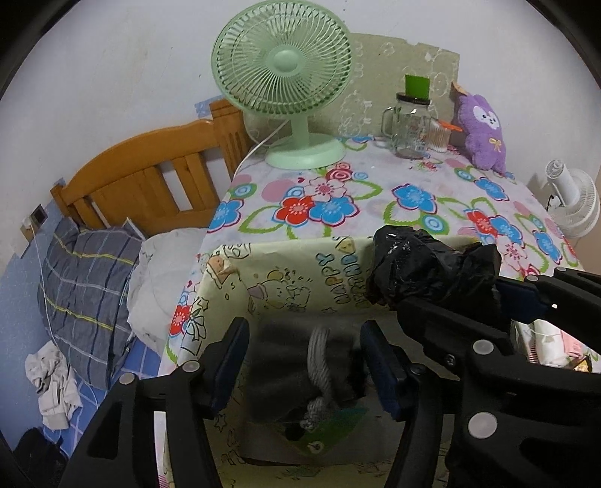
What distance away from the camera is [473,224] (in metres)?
0.28

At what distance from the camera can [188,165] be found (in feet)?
1.80

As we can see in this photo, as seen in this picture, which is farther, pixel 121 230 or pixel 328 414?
pixel 121 230

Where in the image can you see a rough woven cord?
(319, 360)

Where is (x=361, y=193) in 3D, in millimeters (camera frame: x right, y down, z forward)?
(92, -107, 344)

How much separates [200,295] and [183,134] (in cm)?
55.1

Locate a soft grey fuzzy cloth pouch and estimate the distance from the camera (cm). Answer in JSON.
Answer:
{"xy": [300, 368], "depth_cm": 7.8}

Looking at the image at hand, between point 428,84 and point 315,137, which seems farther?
point 315,137

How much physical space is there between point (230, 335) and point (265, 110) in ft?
1.12

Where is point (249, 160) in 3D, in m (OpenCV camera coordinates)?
(-0.117, -0.225, 0.468)

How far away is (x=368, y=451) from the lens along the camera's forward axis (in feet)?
0.38

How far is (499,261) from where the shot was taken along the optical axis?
0.08 m

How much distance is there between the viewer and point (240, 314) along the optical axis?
163mm

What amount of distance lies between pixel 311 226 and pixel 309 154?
0.20 m

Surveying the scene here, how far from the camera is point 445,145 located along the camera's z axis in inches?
17.33

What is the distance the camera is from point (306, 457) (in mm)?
116

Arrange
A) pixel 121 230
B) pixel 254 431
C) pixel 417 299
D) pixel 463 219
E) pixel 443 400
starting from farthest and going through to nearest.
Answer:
pixel 121 230
pixel 463 219
pixel 254 431
pixel 417 299
pixel 443 400

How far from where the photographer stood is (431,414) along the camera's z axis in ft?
0.16

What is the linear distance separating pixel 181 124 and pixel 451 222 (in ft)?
2.14
